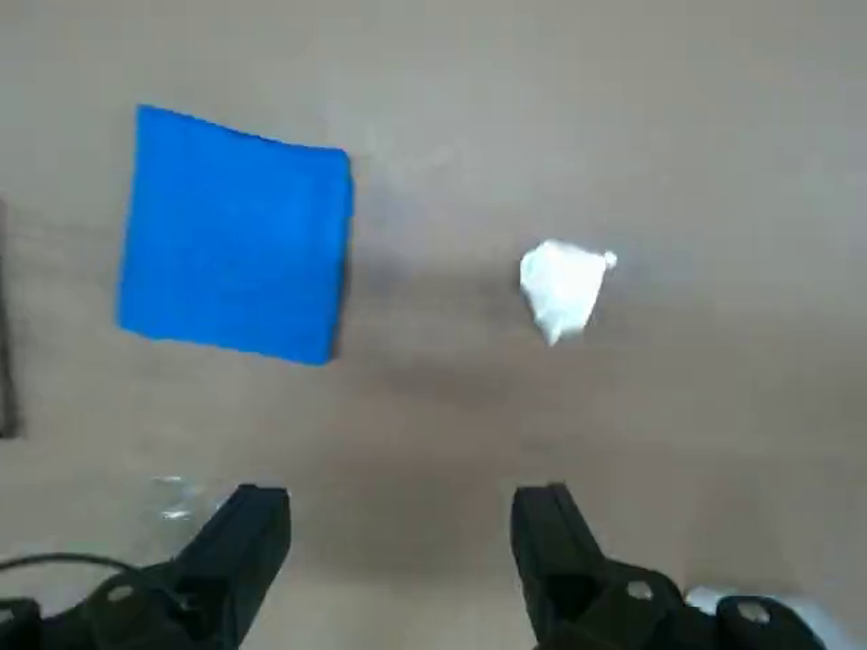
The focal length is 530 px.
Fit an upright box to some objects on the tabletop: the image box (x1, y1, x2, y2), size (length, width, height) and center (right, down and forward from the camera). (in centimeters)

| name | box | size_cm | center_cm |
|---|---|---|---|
| blue cloth | [117, 106, 352, 364] | [18.2, 18.2, 4.0] | [-16.3, -7.0, 45.3] |
| crumpled white paper | [520, 240, 616, 345] | [8.9, 7.1, 3.7] | [10.8, -3.4, 46.3] |

